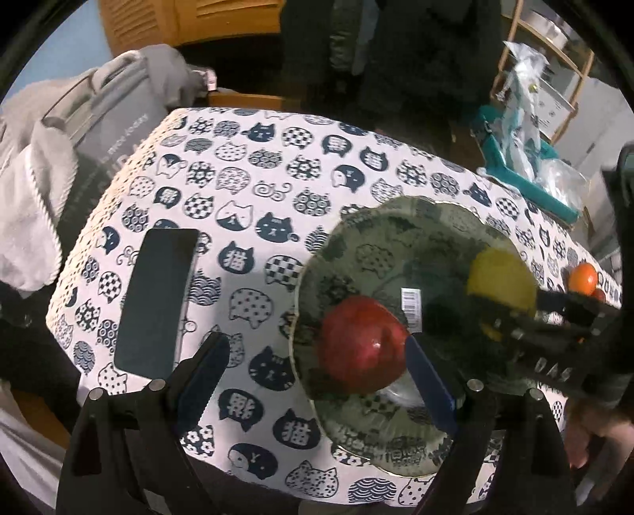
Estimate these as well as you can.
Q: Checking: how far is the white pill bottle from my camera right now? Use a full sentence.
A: I can't find the white pill bottle in this picture.
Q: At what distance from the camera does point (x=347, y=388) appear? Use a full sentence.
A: From the lens, point (x=347, y=388) is about 0.154 meters away.
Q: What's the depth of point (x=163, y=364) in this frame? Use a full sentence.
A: The distance from the camera to point (x=163, y=364) is 0.175 meters.
